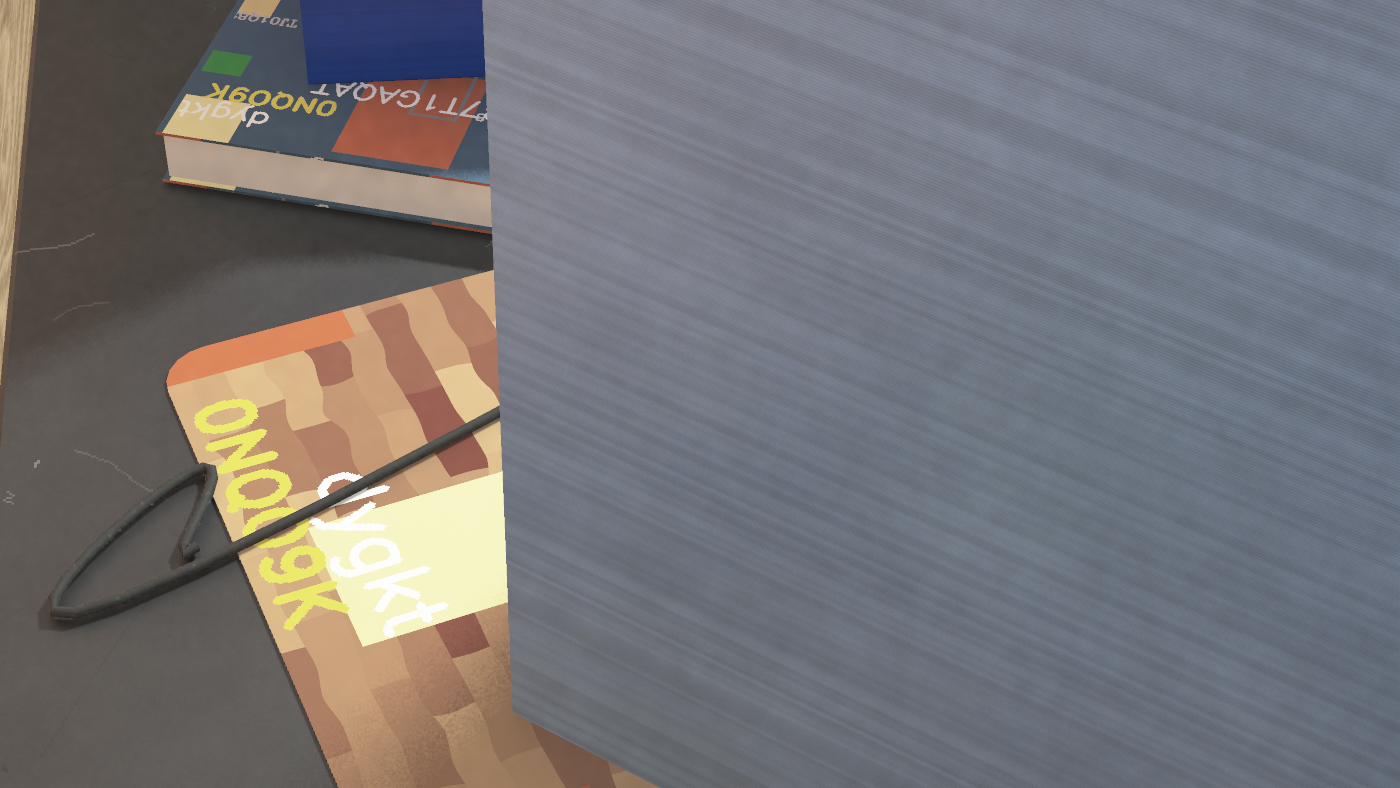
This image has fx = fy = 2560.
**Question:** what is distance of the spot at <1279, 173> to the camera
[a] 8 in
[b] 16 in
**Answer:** [b]

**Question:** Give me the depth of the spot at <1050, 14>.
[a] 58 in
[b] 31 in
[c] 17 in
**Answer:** [c]

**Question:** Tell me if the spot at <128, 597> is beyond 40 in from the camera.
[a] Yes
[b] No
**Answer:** [b]

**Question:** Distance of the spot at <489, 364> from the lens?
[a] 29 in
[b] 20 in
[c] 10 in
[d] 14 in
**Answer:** [a]

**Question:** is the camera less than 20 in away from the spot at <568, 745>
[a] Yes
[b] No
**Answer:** [b]

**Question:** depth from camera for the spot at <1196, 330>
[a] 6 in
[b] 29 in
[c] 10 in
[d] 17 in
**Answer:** [d]

